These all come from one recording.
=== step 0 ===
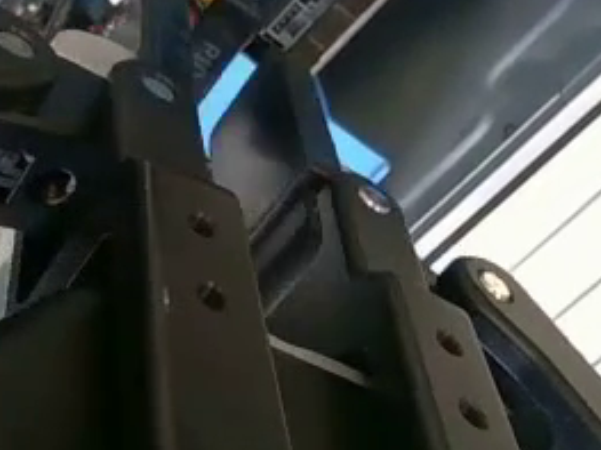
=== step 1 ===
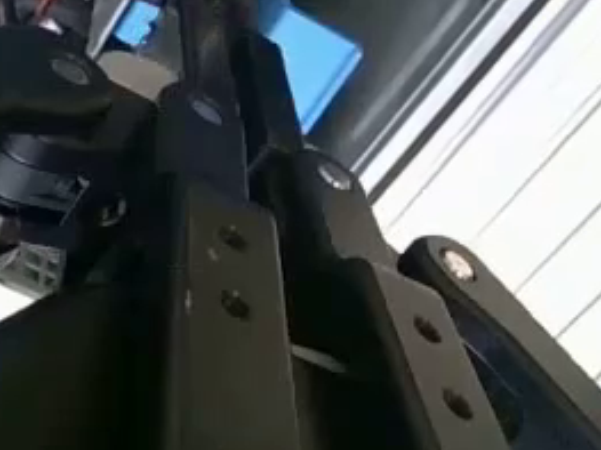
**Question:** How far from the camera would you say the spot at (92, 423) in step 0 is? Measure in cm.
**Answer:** I'd say 7.6cm.

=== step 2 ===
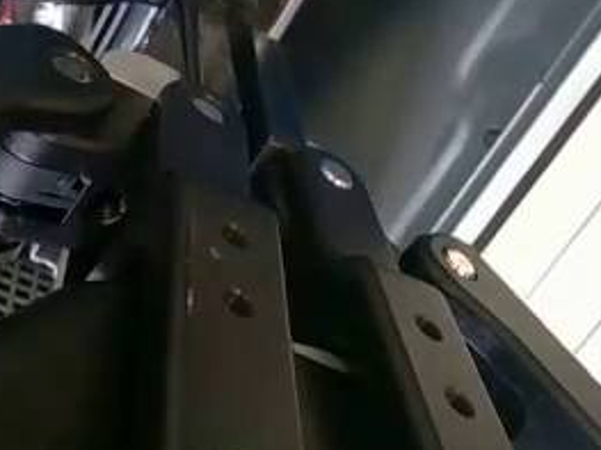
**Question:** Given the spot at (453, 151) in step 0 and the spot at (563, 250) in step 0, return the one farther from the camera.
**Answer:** The spot at (563, 250) in step 0 is the farther one.

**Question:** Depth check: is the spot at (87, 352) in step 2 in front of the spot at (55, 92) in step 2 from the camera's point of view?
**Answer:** Yes

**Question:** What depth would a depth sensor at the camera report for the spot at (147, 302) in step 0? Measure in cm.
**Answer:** Around 8.1cm.

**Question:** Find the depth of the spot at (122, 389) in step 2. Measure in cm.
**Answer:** Close to 8.0cm.

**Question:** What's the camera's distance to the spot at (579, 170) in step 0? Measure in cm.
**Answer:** The camera is 41.5cm from the spot at (579, 170) in step 0.

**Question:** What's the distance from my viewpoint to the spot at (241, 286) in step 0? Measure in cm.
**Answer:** About 9.0cm.

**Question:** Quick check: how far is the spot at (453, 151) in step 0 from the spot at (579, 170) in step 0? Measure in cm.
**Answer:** Best guess: 19.0cm.

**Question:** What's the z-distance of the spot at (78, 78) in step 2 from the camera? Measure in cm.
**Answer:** Looks like 11.0cm.

